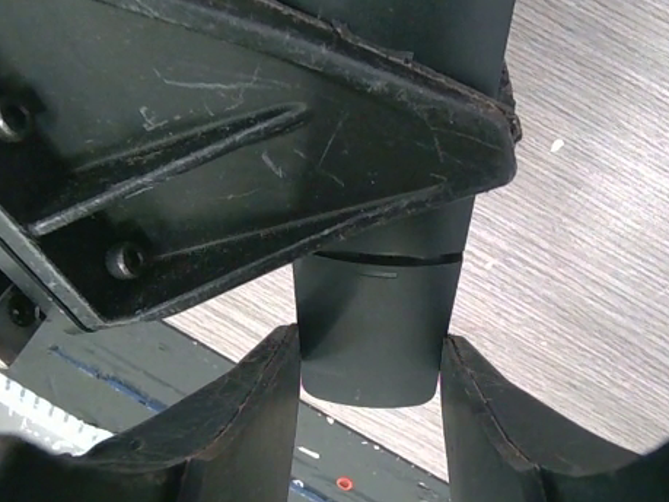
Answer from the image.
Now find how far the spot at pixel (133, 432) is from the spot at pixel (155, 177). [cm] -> 3.9
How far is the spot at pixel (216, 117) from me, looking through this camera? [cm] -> 9.4
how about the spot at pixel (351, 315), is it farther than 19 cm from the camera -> Nope.
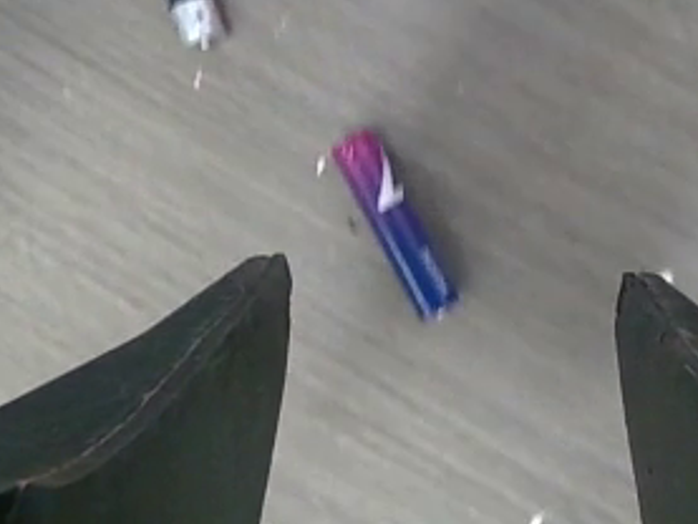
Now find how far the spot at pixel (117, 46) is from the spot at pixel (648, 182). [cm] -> 12.5
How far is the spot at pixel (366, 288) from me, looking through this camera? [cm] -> 22.7
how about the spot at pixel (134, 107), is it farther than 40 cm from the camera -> Nope.
